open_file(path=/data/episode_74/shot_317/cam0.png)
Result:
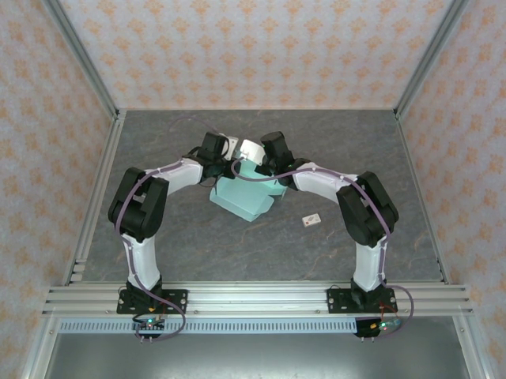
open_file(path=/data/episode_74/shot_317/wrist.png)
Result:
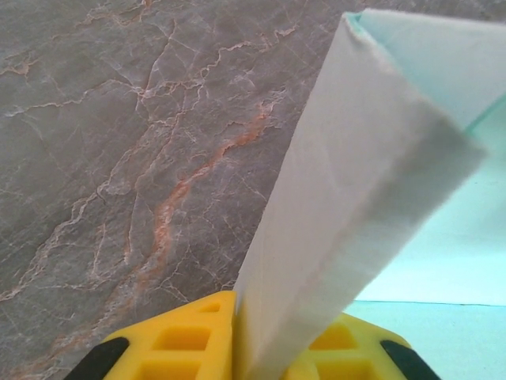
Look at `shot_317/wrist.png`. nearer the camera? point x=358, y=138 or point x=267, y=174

point x=358, y=138

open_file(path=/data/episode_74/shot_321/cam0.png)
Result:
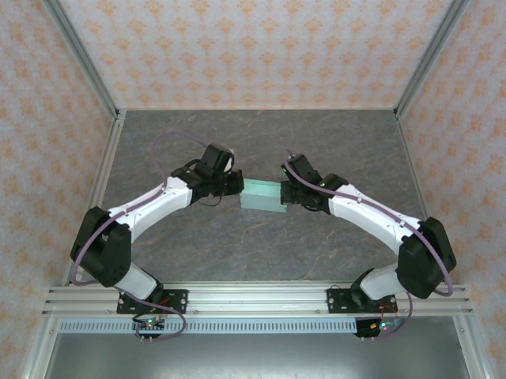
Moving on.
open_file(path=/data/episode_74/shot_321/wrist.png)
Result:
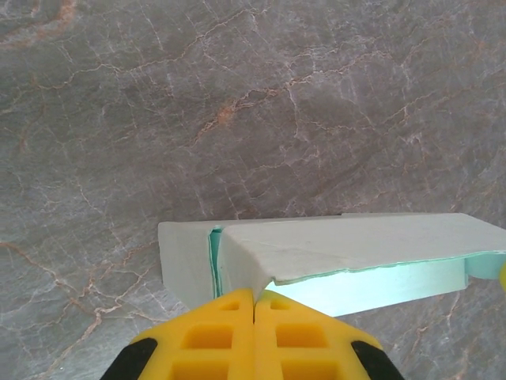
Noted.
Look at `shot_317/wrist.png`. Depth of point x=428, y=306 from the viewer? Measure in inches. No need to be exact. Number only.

5

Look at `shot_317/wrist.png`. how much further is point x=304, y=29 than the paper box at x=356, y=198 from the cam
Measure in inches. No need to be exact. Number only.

5

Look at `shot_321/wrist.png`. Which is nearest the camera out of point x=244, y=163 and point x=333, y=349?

point x=333, y=349

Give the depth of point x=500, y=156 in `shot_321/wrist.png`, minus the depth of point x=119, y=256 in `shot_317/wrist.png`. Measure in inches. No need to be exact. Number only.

10

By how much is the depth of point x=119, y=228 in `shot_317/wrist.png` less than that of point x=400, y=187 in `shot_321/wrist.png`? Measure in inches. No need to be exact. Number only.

7

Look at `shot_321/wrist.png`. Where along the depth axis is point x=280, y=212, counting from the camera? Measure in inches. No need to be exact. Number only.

10

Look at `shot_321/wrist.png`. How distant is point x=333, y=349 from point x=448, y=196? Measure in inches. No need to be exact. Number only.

13

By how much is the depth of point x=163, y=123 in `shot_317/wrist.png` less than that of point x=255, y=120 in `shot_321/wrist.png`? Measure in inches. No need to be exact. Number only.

4

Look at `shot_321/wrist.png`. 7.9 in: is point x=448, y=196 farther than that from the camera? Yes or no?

yes

